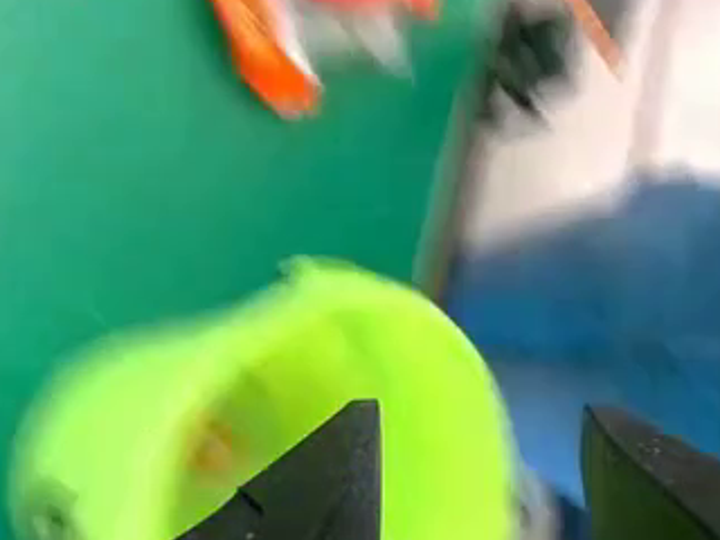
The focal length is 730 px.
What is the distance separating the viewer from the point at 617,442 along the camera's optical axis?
88 millimetres

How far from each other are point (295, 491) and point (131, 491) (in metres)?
0.11

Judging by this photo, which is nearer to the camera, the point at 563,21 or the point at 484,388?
the point at 484,388

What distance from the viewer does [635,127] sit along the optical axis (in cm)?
241.8

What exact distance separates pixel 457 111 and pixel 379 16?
0.09 meters

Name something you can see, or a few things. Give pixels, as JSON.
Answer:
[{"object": "green cup", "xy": [255, 455]}]

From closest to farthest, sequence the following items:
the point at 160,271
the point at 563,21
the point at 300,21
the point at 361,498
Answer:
the point at 361,498, the point at 160,271, the point at 300,21, the point at 563,21

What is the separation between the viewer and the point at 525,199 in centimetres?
196.5

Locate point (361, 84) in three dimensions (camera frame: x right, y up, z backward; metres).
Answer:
(0.001, 0.094, -0.378)

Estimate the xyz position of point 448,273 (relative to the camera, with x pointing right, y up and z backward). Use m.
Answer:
(0.052, -0.002, -0.423)

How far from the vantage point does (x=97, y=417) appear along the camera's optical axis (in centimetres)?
22.1

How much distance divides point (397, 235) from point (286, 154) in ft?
0.27

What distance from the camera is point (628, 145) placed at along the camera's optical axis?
237.7 centimetres

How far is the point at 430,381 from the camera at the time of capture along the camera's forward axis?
26.4 cm

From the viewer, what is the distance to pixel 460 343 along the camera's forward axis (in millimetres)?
244

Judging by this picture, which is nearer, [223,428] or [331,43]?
[223,428]

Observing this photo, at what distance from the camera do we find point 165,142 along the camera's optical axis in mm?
302

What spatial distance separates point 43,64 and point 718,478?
26.3 cm
